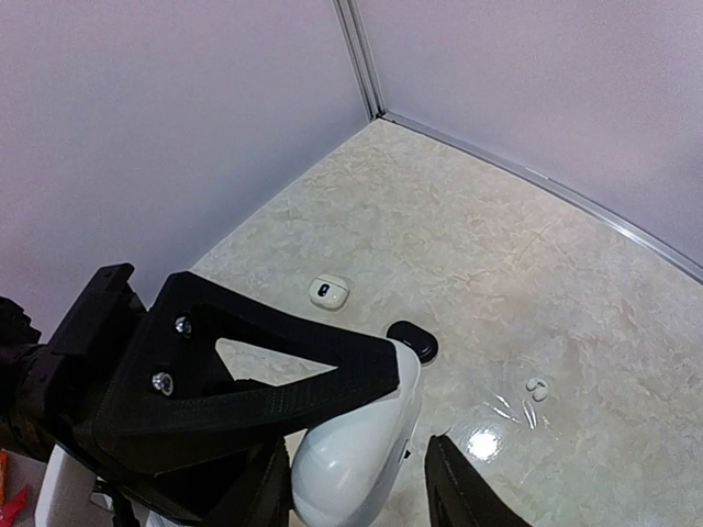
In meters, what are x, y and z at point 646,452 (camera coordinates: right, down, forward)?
(0.325, 0.212, 0.289)

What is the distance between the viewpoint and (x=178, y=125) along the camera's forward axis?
54.4 cm

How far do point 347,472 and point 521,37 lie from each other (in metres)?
0.541

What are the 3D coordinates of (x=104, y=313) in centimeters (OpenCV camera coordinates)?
(-7.3, 1.5, 9.4)

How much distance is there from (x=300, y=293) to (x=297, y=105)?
0.377 meters

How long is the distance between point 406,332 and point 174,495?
0.369m

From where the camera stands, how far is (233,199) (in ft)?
2.275

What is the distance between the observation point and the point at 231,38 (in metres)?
0.521

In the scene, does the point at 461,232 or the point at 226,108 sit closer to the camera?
the point at 461,232

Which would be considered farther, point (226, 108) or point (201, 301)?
point (226, 108)

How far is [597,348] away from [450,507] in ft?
1.362

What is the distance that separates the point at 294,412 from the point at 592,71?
1.666ft

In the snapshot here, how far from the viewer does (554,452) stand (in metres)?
0.328

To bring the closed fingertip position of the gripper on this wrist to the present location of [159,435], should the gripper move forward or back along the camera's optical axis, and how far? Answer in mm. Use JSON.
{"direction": "back", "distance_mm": 20}

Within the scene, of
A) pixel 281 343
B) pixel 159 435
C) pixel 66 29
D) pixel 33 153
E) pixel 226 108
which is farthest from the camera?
pixel 226 108

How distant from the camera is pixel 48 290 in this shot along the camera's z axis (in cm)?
50.4

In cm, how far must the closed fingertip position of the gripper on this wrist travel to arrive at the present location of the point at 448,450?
2.6

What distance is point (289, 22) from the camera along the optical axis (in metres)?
0.570

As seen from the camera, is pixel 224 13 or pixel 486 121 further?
pixel 486 121

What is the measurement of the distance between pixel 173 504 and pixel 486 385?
0.372 m

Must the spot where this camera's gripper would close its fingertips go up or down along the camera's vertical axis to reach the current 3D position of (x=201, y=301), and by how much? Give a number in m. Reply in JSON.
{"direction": "up", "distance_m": 0.041}

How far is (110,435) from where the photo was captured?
6.9 centimetres

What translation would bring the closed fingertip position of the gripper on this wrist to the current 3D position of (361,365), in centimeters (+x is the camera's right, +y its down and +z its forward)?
(0.1, -2.5, 0.4)

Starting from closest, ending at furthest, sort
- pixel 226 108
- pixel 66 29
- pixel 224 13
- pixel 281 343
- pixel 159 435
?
pixel 159 435
pixel 281 343
pixel 66 29
pixel 224 13
pixel 226 108

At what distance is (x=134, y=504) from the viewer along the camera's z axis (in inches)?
3.91

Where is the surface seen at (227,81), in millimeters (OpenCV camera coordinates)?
(-213, -306, 563)

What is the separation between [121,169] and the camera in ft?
1.681
